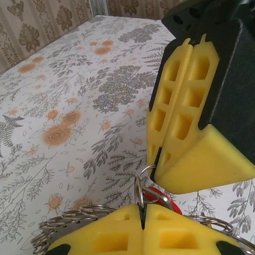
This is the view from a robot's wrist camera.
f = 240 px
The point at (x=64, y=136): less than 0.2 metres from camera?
No.
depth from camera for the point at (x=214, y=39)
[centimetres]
8.5
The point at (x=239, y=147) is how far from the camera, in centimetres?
8.4
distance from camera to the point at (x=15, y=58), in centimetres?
61.7
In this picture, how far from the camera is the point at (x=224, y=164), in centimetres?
8.6
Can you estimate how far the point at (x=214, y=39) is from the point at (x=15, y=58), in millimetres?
638
